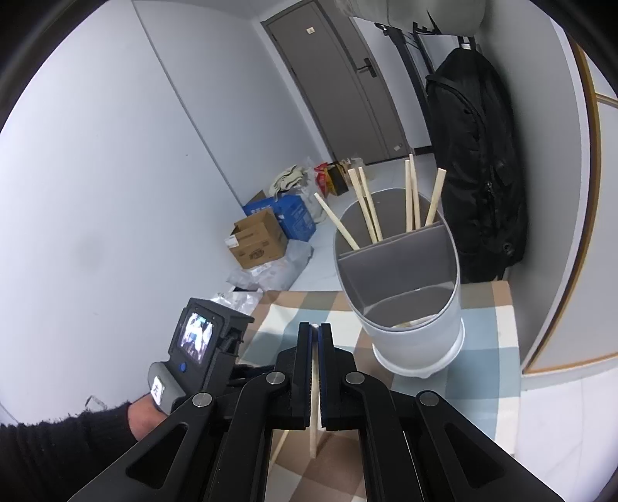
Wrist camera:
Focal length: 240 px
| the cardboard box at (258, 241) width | 29.3 cm |
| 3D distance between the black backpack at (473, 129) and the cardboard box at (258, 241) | 104.9 cm |
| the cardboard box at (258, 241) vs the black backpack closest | the black backpack |
